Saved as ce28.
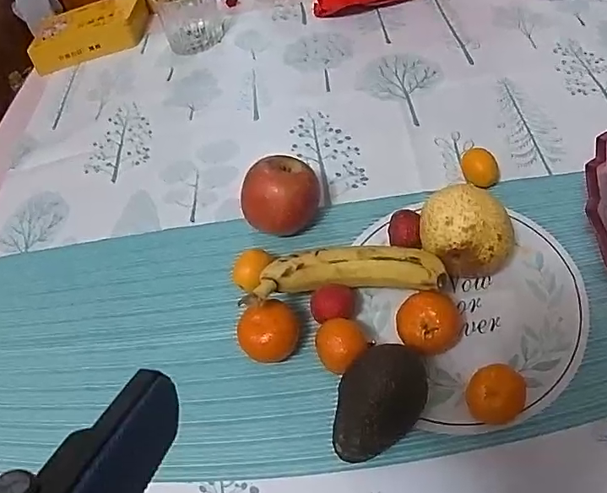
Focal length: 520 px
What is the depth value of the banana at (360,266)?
0.380m
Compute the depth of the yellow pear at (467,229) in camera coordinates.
0.344m
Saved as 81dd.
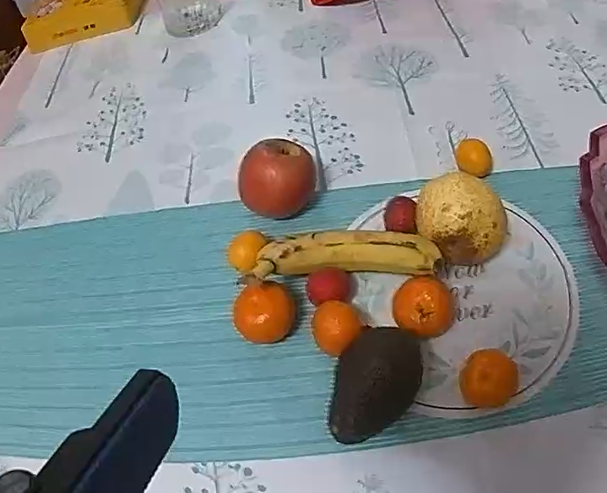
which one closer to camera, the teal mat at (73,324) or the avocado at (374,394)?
the avocado
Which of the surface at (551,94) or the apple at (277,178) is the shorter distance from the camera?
the apple at (277,178)
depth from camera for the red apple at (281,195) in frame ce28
0.410m
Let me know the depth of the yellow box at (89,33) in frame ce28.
0.668m
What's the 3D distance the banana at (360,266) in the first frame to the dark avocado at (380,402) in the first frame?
0.113m
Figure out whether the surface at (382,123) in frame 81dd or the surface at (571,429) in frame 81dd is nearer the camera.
the surface at (571,429) in frame 81dd
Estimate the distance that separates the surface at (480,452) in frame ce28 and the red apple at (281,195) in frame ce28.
0.243m
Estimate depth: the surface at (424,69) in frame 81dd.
0.545m
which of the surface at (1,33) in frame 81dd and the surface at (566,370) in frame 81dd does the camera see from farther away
the surface at (1,33) in frame 81dd
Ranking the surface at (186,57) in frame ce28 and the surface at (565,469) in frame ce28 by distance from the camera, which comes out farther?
the surface at (186,57) in frame ce28
